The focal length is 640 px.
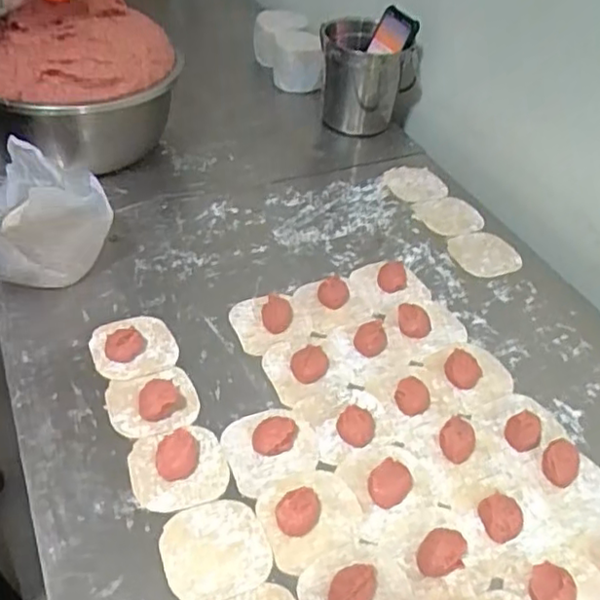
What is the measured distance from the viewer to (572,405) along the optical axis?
0.614 m

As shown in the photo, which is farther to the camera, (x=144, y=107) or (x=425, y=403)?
(x=144, y=107)

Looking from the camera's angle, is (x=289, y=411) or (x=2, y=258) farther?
(x=2, y=258)

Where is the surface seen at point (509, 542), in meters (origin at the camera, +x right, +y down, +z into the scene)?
(0.167, 0.192, 0.508)

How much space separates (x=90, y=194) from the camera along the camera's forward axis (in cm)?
67.7

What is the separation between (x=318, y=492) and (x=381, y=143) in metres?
0.573

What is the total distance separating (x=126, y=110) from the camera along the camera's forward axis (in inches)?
29.48

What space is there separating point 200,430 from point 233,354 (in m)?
0.092

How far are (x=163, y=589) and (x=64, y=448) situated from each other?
155mm

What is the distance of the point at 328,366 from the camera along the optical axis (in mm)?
625

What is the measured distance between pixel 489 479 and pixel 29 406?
407mm

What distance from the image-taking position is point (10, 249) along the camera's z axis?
62.9 centimetres

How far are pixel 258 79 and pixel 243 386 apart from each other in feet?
2.000

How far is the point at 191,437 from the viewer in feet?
1.785

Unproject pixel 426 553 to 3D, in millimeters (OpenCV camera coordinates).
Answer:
(96, 193, 486)

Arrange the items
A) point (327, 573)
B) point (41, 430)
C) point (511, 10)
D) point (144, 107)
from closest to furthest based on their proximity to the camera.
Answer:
point (327, 573) < point (41, 430) < point (144, 107) < point (511, 10)

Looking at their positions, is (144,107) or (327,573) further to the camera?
(144,107)

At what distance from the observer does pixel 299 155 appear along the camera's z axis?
908mm

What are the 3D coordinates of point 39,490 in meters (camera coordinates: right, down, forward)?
(-0.209, 0.153, 0.515)

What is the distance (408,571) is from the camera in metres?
0.487

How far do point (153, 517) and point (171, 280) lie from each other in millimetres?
280

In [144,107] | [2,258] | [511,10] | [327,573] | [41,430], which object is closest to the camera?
[327,573]

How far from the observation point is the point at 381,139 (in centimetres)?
93.9
